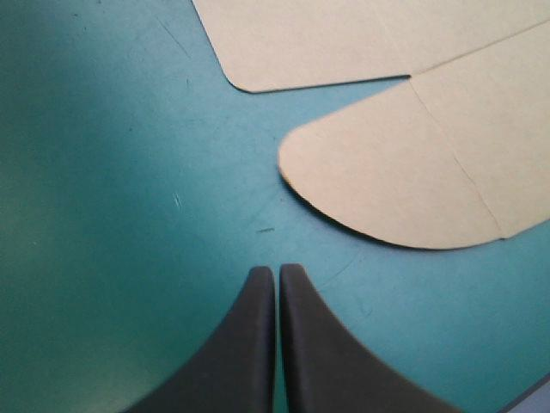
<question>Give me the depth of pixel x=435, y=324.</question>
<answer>about 21.2 cm</answer>
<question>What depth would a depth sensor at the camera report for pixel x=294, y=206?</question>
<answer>about 23.2 cm</answer>
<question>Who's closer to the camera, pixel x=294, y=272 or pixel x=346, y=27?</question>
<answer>pixel x=294, y=272</answer>
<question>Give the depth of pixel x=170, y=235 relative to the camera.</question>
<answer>about 23.0 cm</answer>
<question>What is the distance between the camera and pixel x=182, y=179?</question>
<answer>about 23.9 cm</answer>
